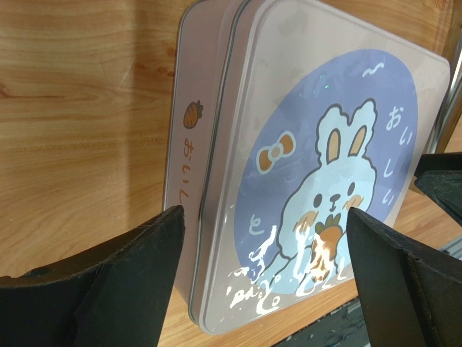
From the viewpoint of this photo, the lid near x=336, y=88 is 16.0cm away.
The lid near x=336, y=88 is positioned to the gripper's right.
